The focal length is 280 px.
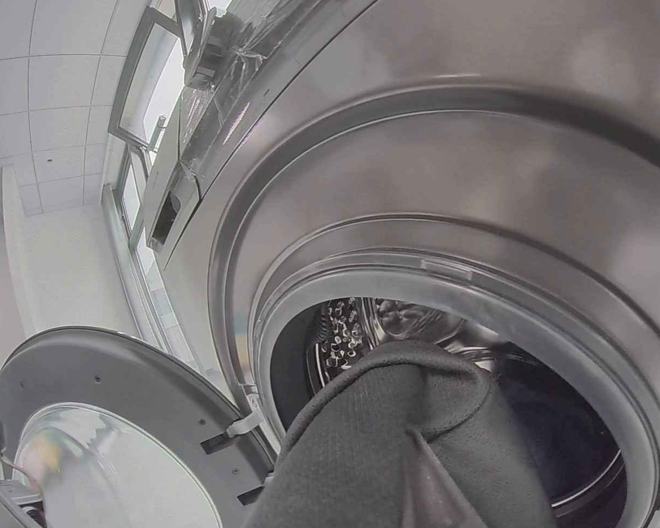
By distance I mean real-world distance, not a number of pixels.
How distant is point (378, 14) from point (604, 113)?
0.318ft

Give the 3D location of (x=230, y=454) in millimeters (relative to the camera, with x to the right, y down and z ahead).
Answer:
(-116, 207, 269)

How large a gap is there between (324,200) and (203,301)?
0.219 m

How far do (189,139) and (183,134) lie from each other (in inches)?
0.94

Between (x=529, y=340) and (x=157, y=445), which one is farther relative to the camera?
(x=157, y=445)

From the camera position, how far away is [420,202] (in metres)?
0.116

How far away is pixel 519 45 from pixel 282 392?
0.993ft

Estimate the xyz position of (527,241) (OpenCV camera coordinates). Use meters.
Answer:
(0.073, -0.009, 0.089)

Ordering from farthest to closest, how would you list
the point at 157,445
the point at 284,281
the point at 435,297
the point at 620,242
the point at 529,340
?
the point at 157,445
the point at 284,281
the point at 435,297
the point at 529,340
the point at 620,242

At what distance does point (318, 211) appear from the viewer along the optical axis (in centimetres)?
15.9

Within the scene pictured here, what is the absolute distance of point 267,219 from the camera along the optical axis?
192 millimetres

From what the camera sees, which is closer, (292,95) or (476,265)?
(476,265)

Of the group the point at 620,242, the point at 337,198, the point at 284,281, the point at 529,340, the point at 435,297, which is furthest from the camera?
the point at 284,281

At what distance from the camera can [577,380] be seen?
80 millimetres

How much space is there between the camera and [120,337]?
28.4 centimetres

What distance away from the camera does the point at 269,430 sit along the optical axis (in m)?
0.302

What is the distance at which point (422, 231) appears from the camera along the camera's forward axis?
0.119 meters

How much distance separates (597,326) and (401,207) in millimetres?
97

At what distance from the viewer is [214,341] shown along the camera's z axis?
0.320m

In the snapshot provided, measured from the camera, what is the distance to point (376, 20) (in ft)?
0.318

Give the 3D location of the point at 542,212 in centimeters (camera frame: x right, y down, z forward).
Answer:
(7.5, -1.9, 8.2)

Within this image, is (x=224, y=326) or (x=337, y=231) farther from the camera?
(x=224, y=326)

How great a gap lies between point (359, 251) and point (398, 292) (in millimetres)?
30
